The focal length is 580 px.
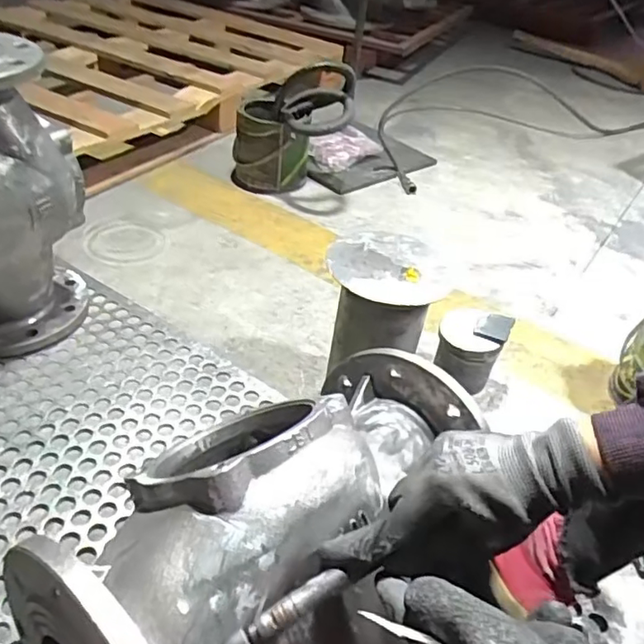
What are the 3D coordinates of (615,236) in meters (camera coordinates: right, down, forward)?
(0.645, -0.188, 1.279)

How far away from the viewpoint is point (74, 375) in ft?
2.598

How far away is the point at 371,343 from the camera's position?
0.722 meters

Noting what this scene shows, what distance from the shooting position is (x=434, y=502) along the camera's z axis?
14.01 inches

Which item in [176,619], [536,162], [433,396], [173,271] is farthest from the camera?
[536,162]

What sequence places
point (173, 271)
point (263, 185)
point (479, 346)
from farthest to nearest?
point (263, 185), point (173, 271), point (479, 346)

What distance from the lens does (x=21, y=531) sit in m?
0.612

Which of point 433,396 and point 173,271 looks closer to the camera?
point 433,396

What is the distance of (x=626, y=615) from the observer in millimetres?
613

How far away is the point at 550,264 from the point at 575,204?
30.0 cm

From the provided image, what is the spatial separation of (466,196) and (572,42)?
4.256 feet

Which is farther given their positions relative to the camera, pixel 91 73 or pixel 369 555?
pixel 91 73

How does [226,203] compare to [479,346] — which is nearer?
[479,346]

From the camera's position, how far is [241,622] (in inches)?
14.41

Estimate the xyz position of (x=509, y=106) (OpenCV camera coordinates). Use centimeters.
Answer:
(56.9, -65.2, 176.7)

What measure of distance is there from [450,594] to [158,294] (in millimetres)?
751

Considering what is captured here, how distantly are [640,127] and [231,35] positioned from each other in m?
1.239

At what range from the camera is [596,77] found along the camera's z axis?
80.65 inches

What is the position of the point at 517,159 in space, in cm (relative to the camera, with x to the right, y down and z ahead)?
(52.4, -43.5, 156.3)

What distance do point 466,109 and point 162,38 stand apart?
0.894 meters

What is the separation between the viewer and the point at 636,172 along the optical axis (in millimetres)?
1593

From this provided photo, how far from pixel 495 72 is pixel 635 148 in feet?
1.518

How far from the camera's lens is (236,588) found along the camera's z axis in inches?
14.55
